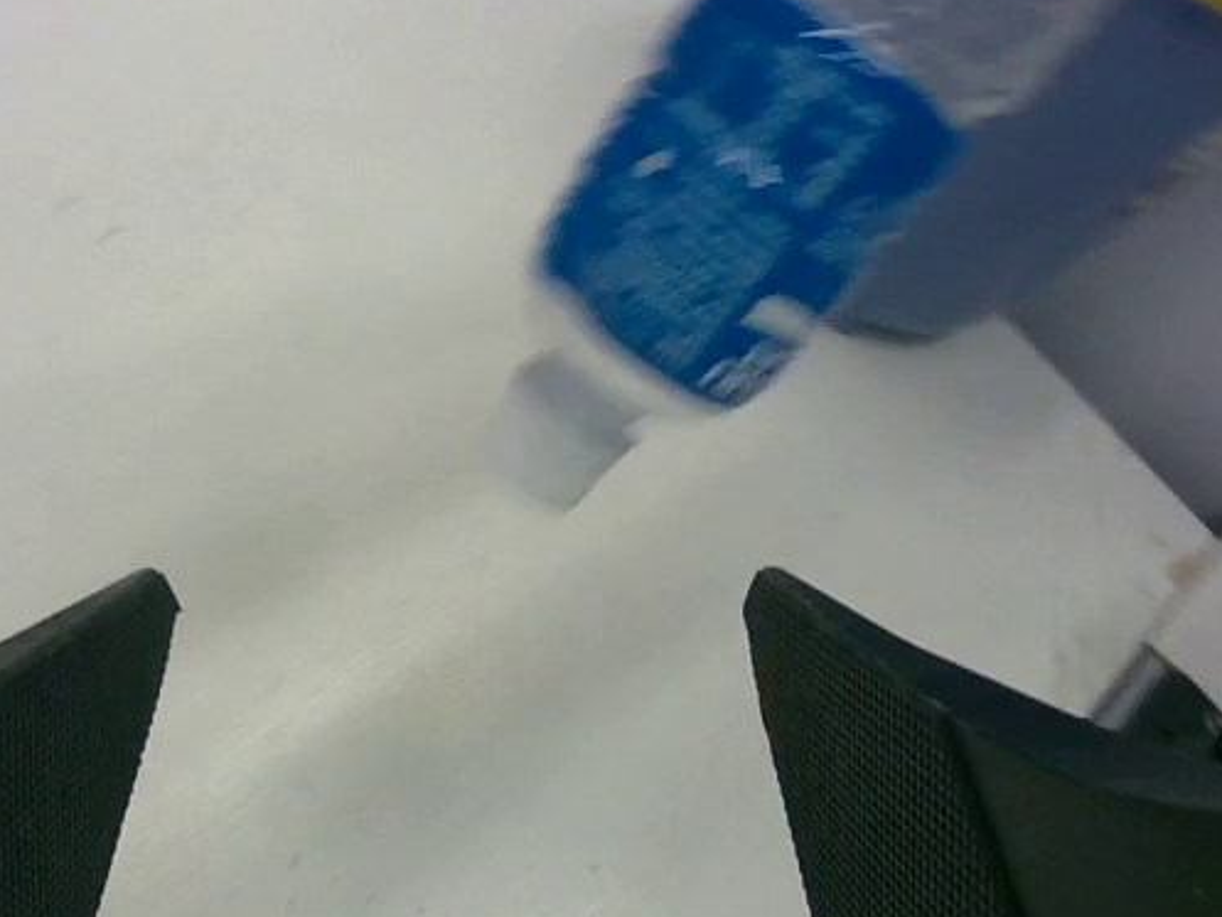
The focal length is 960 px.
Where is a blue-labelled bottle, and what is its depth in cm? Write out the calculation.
Pixel: (805, 109)
Opposite edges: (677, 28), (898, 230)
Apparent size = √((898 − 677)² + (230 − 28)²) = 299 px
Real size ≈ 5.6 cm
Depth = focal length × real size / apparent size = 960 × 5.6 / 299 = 18.0 cm
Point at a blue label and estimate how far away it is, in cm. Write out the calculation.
Pixel: (765, 158)
Opposite edges: (624, 349), (852, 46)
Apparent size = √((852 − 624)² + (349 − 46)²) = 379 px
Real size ≈ 6.6 cm
Depth = focal length × real size / apparent size = 960 × 6.6 / 379 = 16.7 cm
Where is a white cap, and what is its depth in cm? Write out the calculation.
Pixel: (559, 436)
Opposite edges: (507, 396), (601, 473)
Apparent size = √((601 − 507)² + (473 − 396)²) = 122 px
Real size ≈ 2.8 cm
Depth = focal length × real size / apparent size = 960 × 2.8 / 122 = 22.0 cm
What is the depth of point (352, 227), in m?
0.528
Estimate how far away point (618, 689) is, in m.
0.439
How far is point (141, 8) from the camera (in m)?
0.561
